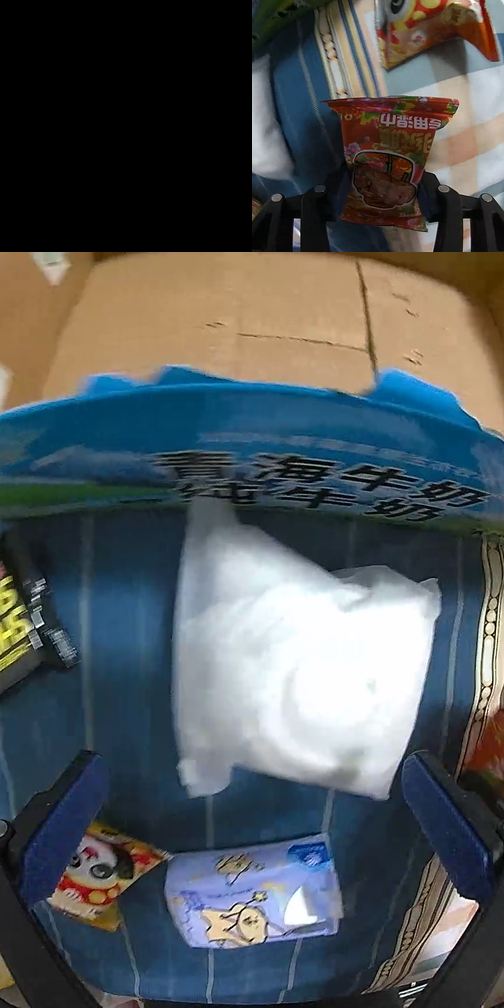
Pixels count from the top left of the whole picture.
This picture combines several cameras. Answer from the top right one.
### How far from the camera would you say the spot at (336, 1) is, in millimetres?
98 millimetres or so.

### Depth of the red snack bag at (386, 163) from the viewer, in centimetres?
The red snack bag at (386, 163) sits about 8.8 centimetres away.

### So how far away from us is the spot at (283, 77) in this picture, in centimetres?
Roughly 12.3 centimetres from the viewpoint.

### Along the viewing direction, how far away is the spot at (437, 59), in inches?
Looks like 4.0 inches.

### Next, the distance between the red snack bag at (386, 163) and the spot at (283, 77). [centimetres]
Straight line: 12.6 centimetres.

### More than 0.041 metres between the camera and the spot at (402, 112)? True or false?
true

